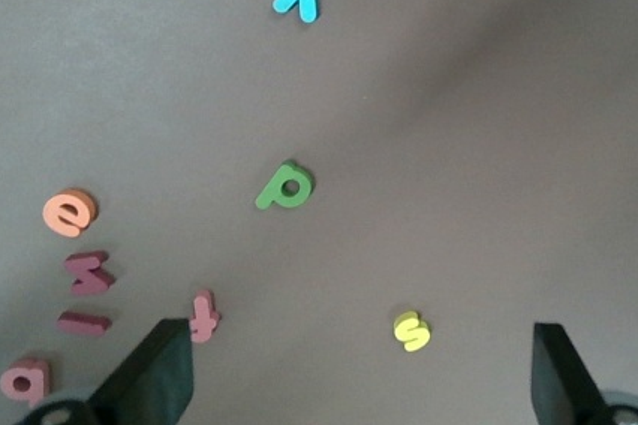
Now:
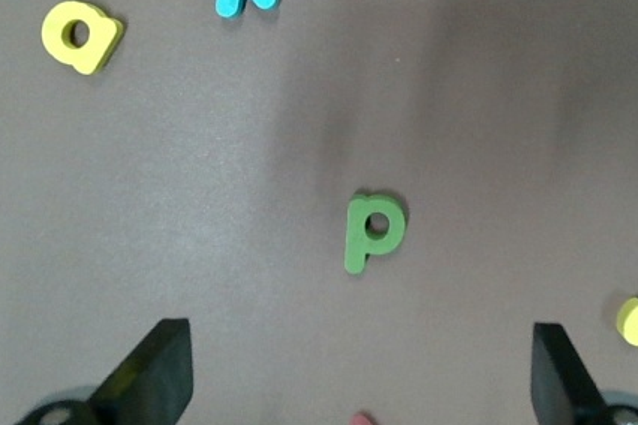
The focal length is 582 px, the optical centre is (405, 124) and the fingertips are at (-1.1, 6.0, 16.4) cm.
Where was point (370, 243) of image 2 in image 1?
[279, 196]
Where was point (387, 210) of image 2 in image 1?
[302, 182]
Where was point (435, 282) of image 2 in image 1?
[304, 239]
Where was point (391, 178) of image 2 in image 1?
[315, 163]
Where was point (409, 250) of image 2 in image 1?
[300, 212]
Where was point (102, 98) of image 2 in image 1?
[164, 9]
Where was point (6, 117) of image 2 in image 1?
out of view
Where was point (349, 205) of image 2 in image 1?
[281, 166]
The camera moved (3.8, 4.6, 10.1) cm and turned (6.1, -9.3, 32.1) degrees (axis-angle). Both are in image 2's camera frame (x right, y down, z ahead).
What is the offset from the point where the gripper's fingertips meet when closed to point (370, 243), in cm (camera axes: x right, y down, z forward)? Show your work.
Same point in image 1: (279, 196)
Lens distortion: small
Without the rotation = (279, 196) rotated by (-6.1, 9.3, -32.1) degrees = (443, 286)
Shift in x = 443 - 370 = 73 px
Pixels from centre = 443 - 405 = 38 px
Depth = (focal length * move right - pixels from centre * move ahead) / shift = (582 * 3.8 - 38 * 10.1) / 73 = (2211.6 - 383.8) / 73 = 1827.8 / 73 = 25.0 cm
Right of the camera = (x - centre x) * depth / focal length = (370 - 405) * 25.0 / 582 = -1.5 cm
Down from the camera = (y - centre y) * depth / focal length = (243 - 124) * 25.0 / 582 = 5.1 cm
From the fingertips = (right, down, depth) - fingertips = (-1.5, 5.1, 25.0) - (-1.1, 6.0, 16.4) = (-0.4, -0.9, 8.6) cm
Between the fingers? no
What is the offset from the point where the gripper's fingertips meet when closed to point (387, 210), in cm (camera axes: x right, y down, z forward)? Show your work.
Same point in image 1: (302, 182)
Lens distortion: small
Without the rotation = (302, 182) rotated by (-6.1, 9.3, -32.1) degrees = (456, 262)
Shift in x = 456 - 387 = 69 px
Pixels from centre = 456 - 405 = 51 px
Depth = (focal length * move right - pixels from centre * move ahead) / shift = (582 * 3.8 - 51 * 10.1) / 69 = (2211.6 - 515.1) / 69 = 1696.5 / 69 = 24.6 cm
Right of the camera = (x - centre x) * depth / focal length = (387 - 405) * 24.6 / 582 = -0.8 cm
Down from the camera = (y - centre y) * depth / focal length = (210 - 124) * 24.6 / 582 = 3.6 cm
From the fingertips = (right, down, depth) - fingertips = (-0.8, 3.6, 24.6) - (-1.1, 6.0, 16.4) = (0.3, -2.4, 8.2) cm
Between the fingers? no
